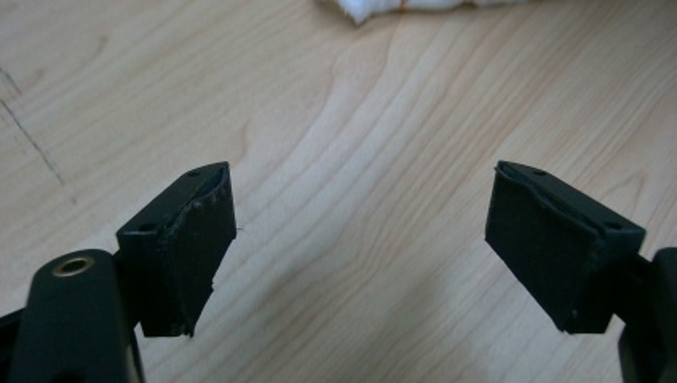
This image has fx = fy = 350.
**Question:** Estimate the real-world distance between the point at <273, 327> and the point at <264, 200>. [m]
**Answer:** 0.047 meters

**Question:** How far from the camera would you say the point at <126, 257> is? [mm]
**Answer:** 69 millimeters

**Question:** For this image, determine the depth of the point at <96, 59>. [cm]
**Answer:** 16.8 centimeters

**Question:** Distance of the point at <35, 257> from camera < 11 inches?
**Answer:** yes

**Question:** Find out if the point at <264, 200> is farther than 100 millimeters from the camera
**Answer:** yes

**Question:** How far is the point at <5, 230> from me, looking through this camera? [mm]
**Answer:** 129 millimeters

